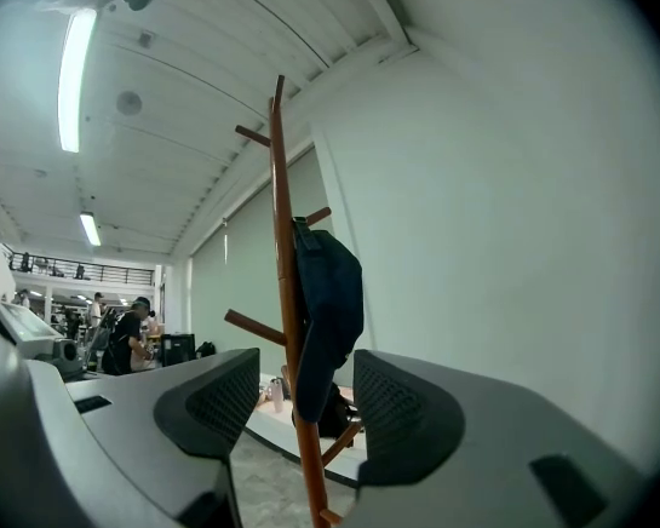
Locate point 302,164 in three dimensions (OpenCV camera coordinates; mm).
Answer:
(-228, -863, 1440)

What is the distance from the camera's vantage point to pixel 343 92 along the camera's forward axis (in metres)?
1.054

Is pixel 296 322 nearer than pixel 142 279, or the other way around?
pixel 296 322

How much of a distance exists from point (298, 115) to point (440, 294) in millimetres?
1589

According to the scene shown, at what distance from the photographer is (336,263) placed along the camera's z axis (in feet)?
0.799

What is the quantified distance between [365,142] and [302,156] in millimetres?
726

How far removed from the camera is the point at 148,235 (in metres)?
2.463

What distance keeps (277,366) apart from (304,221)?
150.0 cm

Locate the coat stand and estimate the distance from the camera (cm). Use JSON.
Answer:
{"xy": [286, 273], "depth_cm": 26.3}

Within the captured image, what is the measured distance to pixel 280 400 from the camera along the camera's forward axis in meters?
1.236

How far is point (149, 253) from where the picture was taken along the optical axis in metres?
2.982

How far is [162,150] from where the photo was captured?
1197 mm

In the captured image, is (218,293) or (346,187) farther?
(218,293)

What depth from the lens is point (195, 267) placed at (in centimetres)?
277.6

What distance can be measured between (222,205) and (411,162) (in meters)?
2.120

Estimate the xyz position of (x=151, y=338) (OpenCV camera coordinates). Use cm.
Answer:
(-402.5, 179.1, 293.5)

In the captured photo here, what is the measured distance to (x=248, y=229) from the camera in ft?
5.940

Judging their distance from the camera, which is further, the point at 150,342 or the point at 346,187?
the point at 150,342
